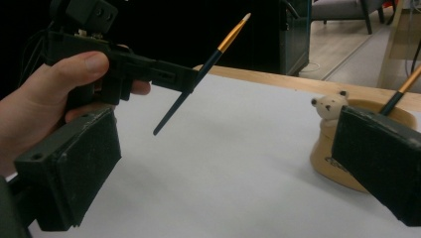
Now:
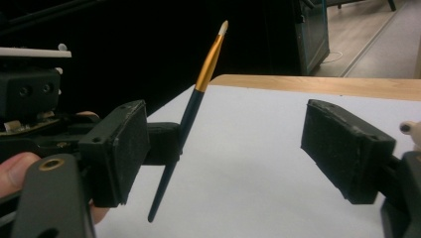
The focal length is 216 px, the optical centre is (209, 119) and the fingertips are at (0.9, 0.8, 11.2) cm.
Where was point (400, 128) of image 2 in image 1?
[311, 102]
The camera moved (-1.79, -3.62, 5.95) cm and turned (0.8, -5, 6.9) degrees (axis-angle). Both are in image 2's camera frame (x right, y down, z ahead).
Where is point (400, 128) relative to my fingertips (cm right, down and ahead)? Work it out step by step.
Match in image 1: (311, 102)
Lens distortion: small
Corrected for the turn = (311, 102) rotated by (-0.8, 5, -6.9) degrees = (332, 90)
Shift in x = 332 - 400 = -68 px
Pixels from centre = 332 - 209 = 123 px
Depth = (focal length × move right - pixels from centre × move ahead) / shift = (216 × (-1.79) - 123 × 5.95) / (-68) = (-386.64 - 731.85) / (-68) = -1118.49 / (-68) = 16.4 cm
Right of the camera = (x - centre x) × depth / focal length = (400 - 209) × 16.4 / 216 = 14.5 cm
Down from the camera = (y - centre y) × depth / focal length = (128 - 119) × 16.4 / 216 = 0.7 cm
Offset = (right, down, depth) - fingertips = (14.5, 0.7, 16.4) - (0.9, 0.8, 11.2) = (13.6, -0.1, 5.2) cm
Would closing now pinch that exact spot? no
